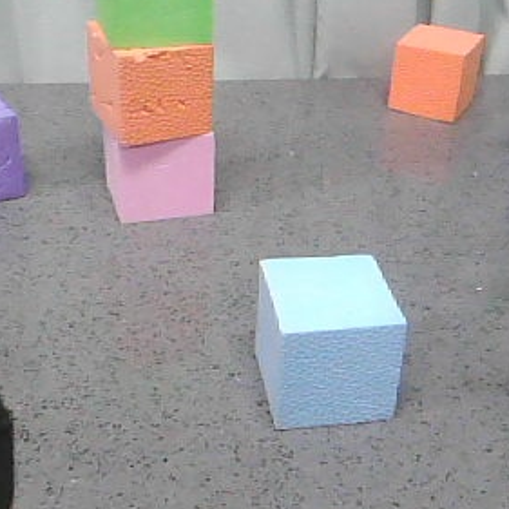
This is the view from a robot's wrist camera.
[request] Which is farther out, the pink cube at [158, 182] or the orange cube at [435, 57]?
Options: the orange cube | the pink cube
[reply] the orange cube
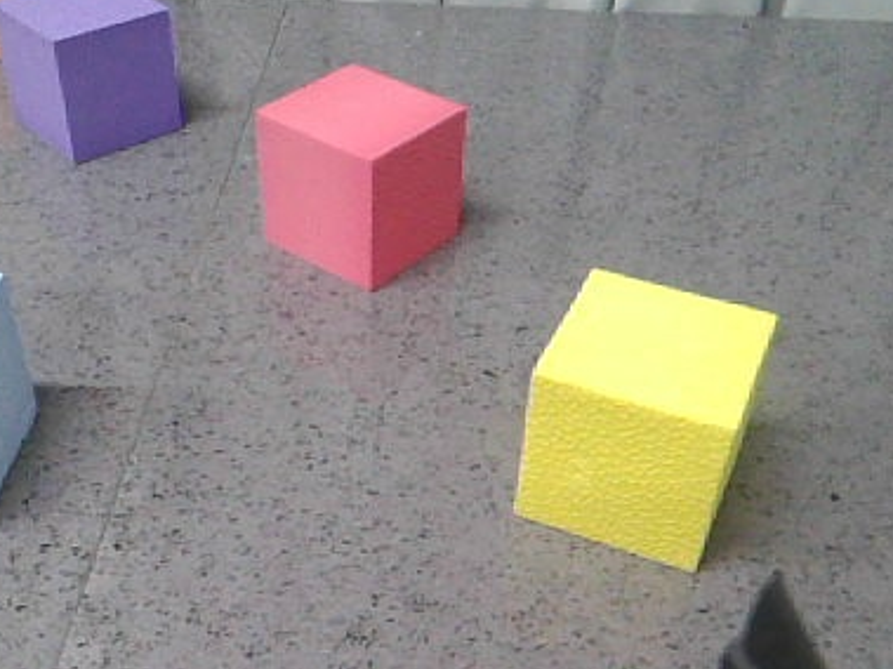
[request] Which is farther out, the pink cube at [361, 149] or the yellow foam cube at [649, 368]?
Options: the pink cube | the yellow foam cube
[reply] the pink cube
